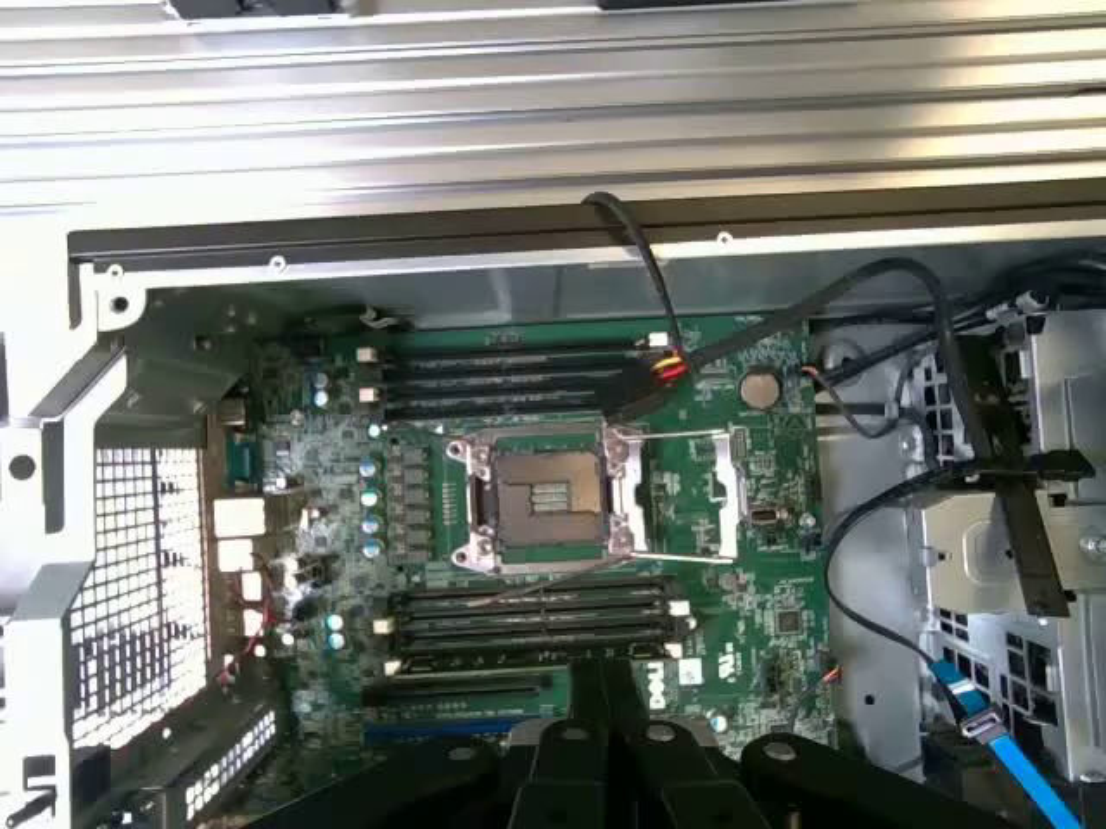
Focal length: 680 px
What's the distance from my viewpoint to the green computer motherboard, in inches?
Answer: 13.9
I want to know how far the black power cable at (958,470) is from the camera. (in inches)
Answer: 11.1
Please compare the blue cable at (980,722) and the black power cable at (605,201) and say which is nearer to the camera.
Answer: black power cable
